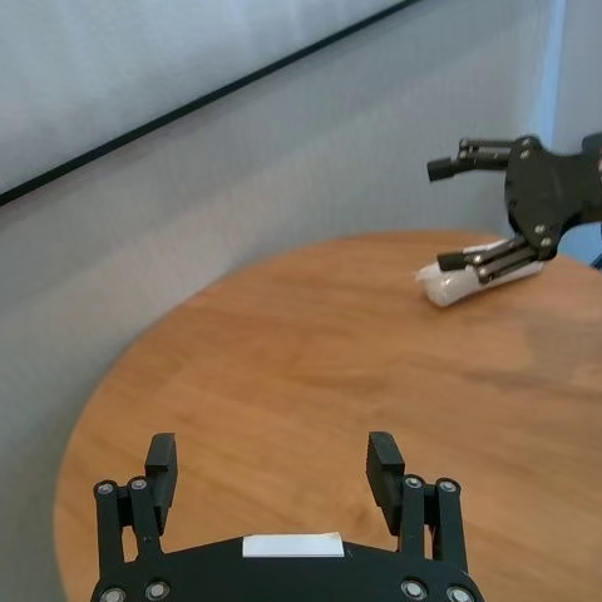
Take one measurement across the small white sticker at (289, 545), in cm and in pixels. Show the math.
True span ≈ 2.2 cm
Endpoints: (243, 546), (341, 544)
Span in pixels = √((341 − 243)² + (546 − 544)²) = 98 px
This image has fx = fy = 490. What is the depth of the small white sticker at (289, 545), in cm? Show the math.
Depth = focal length × true span ÷ span in pixels = 490 × 2.2 ÷ 98 = 11.0 cm
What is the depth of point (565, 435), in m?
0.370
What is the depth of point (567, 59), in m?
1.077
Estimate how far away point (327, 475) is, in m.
0.409
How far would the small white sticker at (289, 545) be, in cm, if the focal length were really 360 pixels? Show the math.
Depth = focal length × true span ÷ span in pixels = 360 × 2.2 ÷ 98 = 8.1 cm
